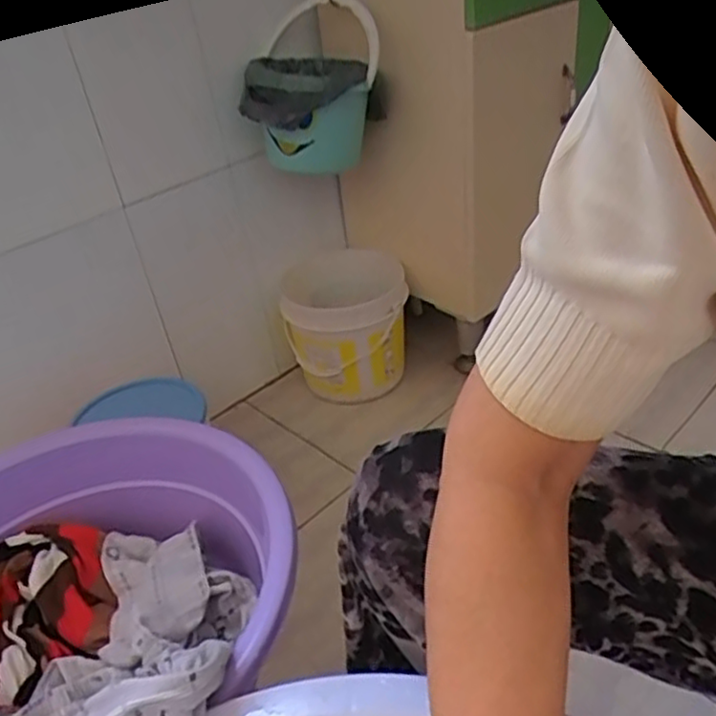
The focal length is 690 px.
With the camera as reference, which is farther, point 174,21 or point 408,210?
point 408,210

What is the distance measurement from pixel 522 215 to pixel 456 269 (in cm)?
12.4

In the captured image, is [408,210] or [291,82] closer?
[291,82]

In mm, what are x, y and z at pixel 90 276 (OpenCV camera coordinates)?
(-406, -124, 1043)

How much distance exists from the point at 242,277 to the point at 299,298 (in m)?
0.103

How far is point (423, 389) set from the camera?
1157mm

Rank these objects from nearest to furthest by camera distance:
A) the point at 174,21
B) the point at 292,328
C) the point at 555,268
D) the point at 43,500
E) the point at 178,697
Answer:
the point at 555,268 → the point at 178,697 → the point at 43,500 → the point at 174,21 → the point at 292,328

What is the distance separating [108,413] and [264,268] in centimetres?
37.0

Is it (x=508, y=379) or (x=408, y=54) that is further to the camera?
(x=408, y=54)

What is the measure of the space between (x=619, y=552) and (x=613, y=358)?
159mm

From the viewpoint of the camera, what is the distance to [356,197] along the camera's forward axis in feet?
3.662

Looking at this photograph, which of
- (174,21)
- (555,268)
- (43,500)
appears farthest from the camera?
(174,21)

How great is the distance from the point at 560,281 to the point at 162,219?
826 mm

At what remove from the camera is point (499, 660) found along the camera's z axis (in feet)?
0.925

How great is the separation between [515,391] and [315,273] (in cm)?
90.8

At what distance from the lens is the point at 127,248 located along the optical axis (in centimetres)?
105.3

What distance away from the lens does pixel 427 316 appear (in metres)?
1.367

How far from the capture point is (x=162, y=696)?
347 millimetres

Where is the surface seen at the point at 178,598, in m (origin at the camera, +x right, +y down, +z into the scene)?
(-0.132, 0.177, 0.511)

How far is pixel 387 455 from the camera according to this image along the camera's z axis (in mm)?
378

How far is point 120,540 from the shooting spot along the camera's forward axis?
59.8 centimetres

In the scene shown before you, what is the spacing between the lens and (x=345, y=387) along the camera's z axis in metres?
1.124

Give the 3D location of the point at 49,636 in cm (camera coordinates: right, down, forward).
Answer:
(-24.1, 21.7, 54.4)
